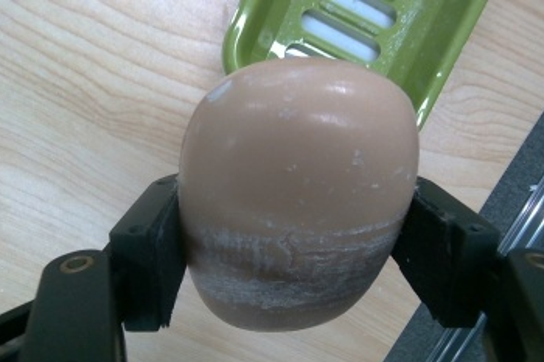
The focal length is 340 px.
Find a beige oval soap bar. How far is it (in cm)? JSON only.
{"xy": [300, 149], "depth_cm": 7.1}
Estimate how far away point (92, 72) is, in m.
0.17
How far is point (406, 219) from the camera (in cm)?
9.2
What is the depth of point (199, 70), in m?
0.17
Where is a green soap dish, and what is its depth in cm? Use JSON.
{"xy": [401, 36], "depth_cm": 16.6}
